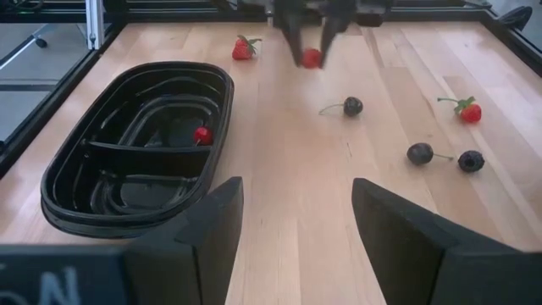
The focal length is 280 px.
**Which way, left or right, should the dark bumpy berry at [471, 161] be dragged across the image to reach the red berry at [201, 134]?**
Left

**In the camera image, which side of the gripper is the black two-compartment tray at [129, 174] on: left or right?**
Left

